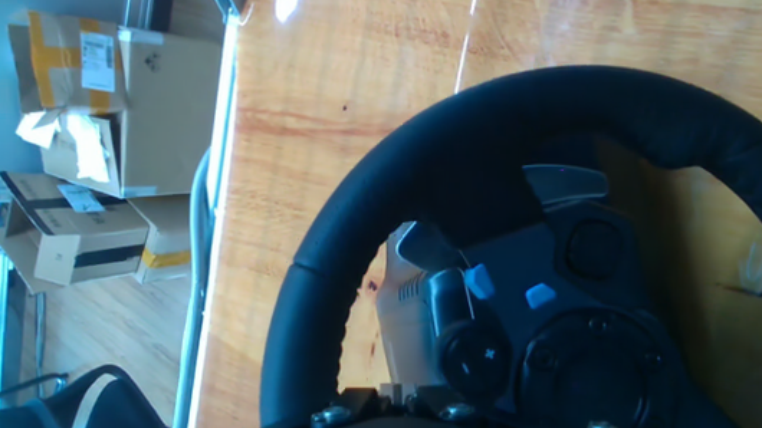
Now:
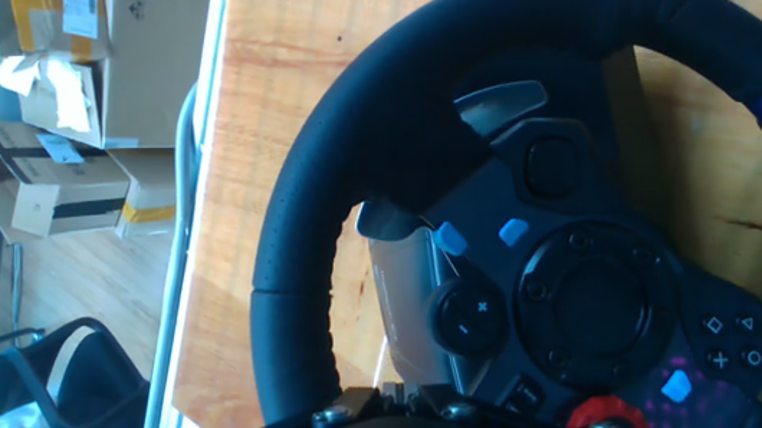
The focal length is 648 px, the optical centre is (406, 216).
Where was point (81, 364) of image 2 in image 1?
[103, 412]
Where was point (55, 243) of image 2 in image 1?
[77, 288]
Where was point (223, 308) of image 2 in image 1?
[238, 368]
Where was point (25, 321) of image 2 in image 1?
[49, 365]
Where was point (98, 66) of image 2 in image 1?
[116, 118]
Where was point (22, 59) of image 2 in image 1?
[43, 115]
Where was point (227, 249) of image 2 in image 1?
[242, 310]
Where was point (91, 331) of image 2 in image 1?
[113, 378]
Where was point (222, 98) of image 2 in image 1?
[233, 164]
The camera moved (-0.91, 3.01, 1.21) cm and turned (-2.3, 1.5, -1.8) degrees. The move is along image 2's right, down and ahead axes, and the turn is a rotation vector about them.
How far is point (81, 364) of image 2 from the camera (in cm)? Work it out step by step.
Same point in image 1: (103, 412)
Lens distortion: small
Corrected for the turn = (103, 412) rotated by (2.3, -1.5, 1.8) degrees = (80, 376)
Shift in y = 376 - 364 = 12 px
Pixels from centre = 376 - 216 = 160 px
Depth = (focal length * move down - pixels from centre * move ahead) / shift = (648 * 3.01 - 160 * 1.21) / 12 = (1950.48 - 193.6) / 12 = 1756.88 / 12 = 146.4 cm
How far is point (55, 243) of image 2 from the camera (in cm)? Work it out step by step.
Same point in image 1: (77, 288)
Lens distortion: small
Corrected for the turn = (77, 288) rotated by (2.3, -1.5, 1.8) degrees = (55, 252)
Shift in y = 252 - 243 = 9 px, too small to triangulate
Estimated depth ≈ 227.7 cm
